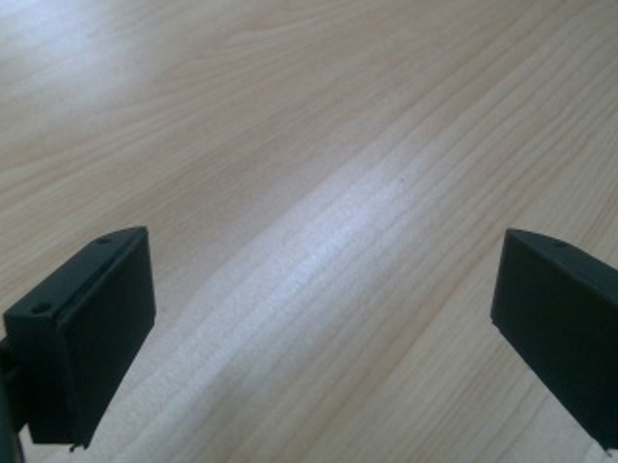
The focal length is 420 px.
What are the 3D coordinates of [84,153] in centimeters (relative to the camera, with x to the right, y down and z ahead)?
(-10.7, -3.7, 19.3)

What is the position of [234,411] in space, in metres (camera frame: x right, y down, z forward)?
(-0.027, 0.064, 0.147)

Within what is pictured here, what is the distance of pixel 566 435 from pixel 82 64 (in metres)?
0.28

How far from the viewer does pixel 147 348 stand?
15.4 cm

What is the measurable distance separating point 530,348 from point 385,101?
0.17m

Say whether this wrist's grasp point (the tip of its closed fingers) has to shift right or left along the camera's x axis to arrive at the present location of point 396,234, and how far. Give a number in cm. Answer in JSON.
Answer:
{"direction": "right", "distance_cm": 3.5}

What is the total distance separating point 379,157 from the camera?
0.672 feet

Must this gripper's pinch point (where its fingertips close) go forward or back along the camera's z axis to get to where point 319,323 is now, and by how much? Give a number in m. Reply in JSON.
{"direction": "forward", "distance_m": 0.051}

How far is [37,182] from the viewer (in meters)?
0.18

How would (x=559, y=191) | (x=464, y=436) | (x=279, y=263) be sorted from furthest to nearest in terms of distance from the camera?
1. (x=559, y=191)
2. (x=279, y=263)
3. (x=464, y=436)

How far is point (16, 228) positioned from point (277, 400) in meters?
0.13

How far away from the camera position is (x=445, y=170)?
204 mm

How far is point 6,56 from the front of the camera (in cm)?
21.9

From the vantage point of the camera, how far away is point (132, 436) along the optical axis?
0.14 m

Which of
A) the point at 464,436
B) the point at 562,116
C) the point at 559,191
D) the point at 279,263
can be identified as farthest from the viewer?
the point at 562,116

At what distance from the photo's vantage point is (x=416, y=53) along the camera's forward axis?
24.3cm

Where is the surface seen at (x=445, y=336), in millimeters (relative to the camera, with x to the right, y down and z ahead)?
(53, 41, 166)

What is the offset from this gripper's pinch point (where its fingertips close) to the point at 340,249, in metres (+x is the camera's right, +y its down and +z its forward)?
(0.010, 0.000, 0.066)

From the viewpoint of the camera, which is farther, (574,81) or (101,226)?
(574,81)

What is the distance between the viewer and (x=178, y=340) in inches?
6.17

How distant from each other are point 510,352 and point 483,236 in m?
0.05

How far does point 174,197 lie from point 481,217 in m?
0.14

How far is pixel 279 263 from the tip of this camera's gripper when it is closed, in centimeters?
6.3

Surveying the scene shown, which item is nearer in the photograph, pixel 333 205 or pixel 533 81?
pixel 333 205

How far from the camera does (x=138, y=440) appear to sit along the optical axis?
140 millimetres

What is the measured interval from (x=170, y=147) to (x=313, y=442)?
143mm

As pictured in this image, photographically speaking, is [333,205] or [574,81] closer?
[333,205]
